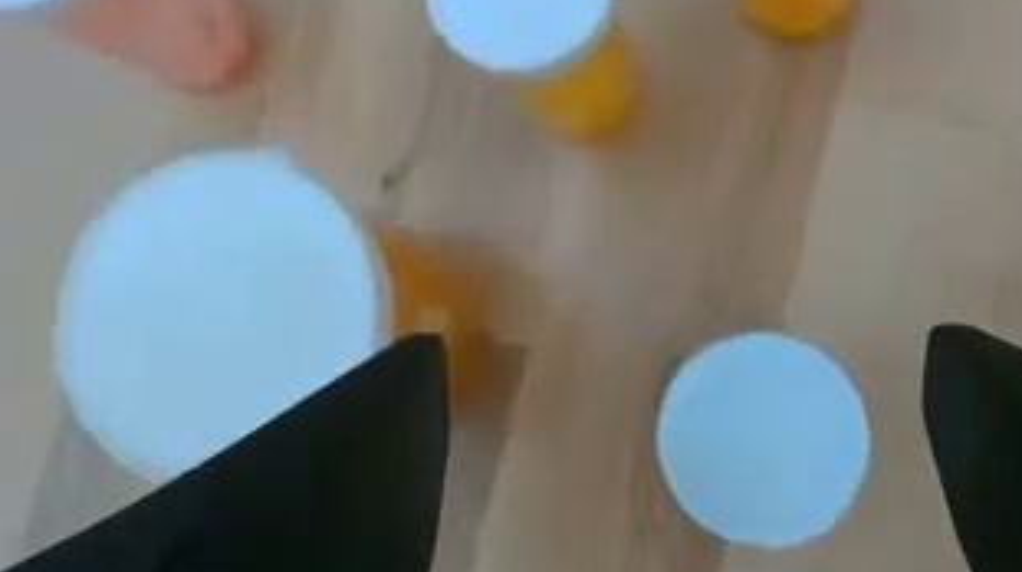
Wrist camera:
Counting pixel columns from the left edge, does the white round cap located at (764, 429) come after the middle column?
Yes
If the white round cap located at (764, 429) slid sideways at a constant speed, which way, right or left, would get it out of the photo sooner?
Right
